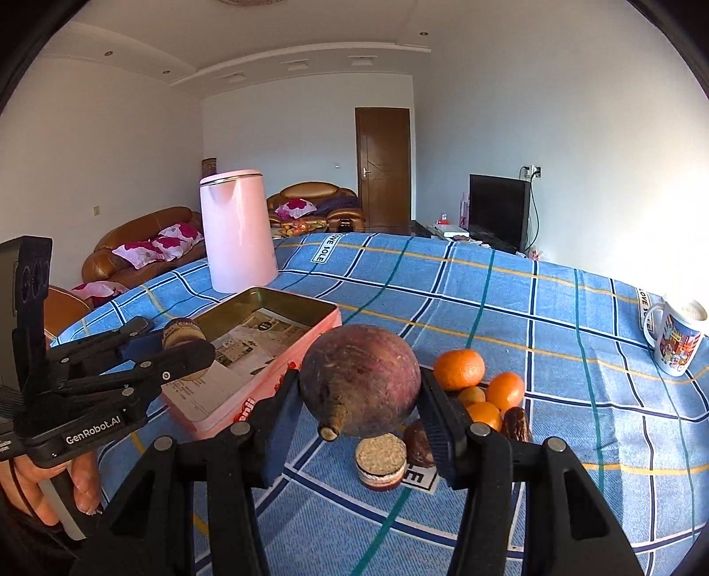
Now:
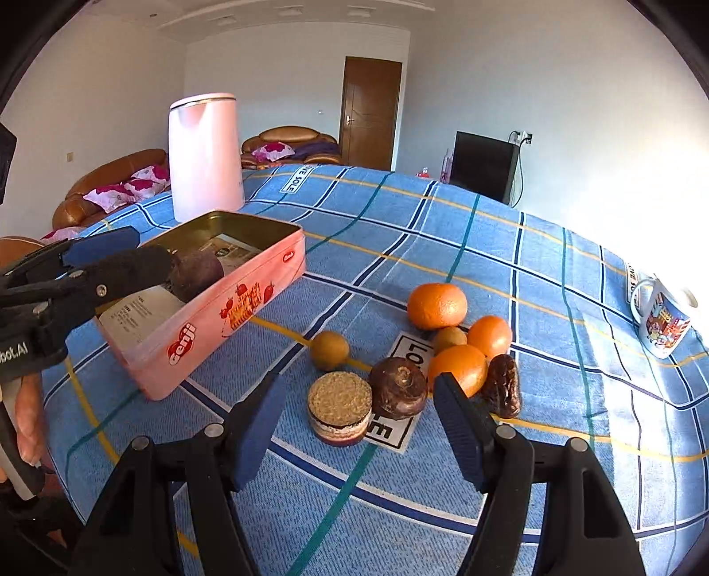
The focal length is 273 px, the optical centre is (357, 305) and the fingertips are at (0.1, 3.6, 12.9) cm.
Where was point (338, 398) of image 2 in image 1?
[380, 454]
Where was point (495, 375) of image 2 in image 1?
[507, 426]
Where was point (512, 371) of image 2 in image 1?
[521, 420]
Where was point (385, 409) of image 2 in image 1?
[417, 460]
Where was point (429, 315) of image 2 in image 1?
[452, 379]
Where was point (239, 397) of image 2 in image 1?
[295, 455]
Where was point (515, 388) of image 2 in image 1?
[525, 435]
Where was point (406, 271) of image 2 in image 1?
[431, 336]
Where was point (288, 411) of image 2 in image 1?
[338, 465]
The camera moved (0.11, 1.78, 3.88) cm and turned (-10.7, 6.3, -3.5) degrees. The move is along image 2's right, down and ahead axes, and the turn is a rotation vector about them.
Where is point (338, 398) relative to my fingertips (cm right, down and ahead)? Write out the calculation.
Same point in image 1: (380, 454)
Lens distortion: too large to triangulate
Depth by eye ≈ 13.2 cm
Right of the camera ≈ -1.0 cm
Down from the camera ≈ 4.7 cm
From the fingertips = (right, down, depth) − fingertips = (-1.0, 4.7, 13.2) − (0.1, 3.6, 12.9) = (-1.1, 1.1, 0.3) cm
Would closing now pinch that exact spot? maybe
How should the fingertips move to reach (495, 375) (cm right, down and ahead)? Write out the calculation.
Same point in image 1: (507, 426)
Lens distortion: too large to triangulate
Depth by eye ≈ 14.7 cm
Right of the camera ≈ 8.4 cm
Down from the camera ≈ 4.3 cm
From the fingertips = (right, down, depth) − fingertips = (8.4, 4.3, 14.7) − (0.1, 3.6, 12.9) = (8.3, 0.7, 1.8) cm
Would closing now pinch that exact spot? no
